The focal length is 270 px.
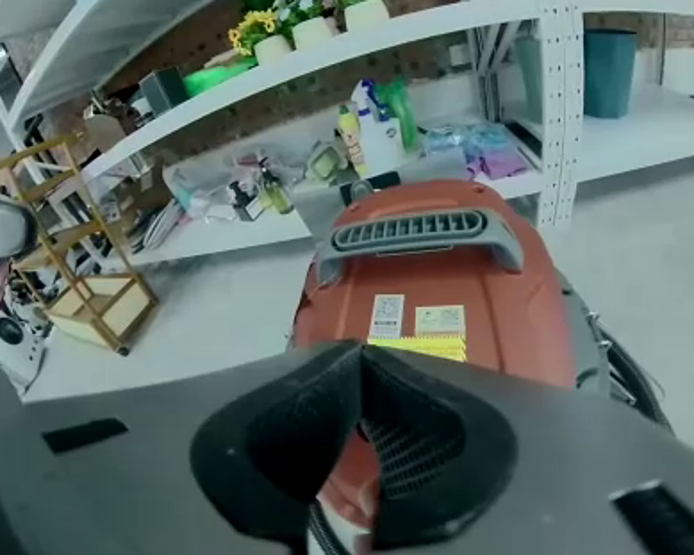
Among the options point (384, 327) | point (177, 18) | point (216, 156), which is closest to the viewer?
point (384, 327)

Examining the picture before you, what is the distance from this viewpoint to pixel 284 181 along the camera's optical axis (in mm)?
960

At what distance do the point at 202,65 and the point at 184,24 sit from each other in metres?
0.221

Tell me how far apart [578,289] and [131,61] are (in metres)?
2.114

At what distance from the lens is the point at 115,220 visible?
102.2 centimetres

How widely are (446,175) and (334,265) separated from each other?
254mm

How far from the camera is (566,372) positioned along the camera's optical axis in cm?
13.8

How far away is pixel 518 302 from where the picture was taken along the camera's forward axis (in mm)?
154

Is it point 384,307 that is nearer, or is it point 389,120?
point 384,307

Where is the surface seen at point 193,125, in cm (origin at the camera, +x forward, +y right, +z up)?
(120.6, -85.5, 77.8)

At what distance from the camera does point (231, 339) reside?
837 millimetres

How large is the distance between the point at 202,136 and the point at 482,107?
1.423 m

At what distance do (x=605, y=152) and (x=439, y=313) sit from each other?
0.817m

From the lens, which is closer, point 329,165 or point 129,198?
point 329,165

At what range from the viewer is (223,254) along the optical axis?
3.753ft

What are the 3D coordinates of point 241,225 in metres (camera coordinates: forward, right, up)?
(0.895, -0.366, 0.169)

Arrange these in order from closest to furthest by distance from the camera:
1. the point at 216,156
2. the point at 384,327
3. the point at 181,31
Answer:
the point at 384,327 < the point at 181,31 < the point at 216,156

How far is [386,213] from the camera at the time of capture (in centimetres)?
24.3

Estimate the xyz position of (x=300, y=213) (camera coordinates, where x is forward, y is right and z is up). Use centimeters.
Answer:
(43.4, -7.8, 10.4)

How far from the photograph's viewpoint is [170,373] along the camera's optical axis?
2.724ft

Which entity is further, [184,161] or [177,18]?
[184,161]

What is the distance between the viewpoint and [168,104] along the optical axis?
0.556 meters

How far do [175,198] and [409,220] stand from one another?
4.307 ft
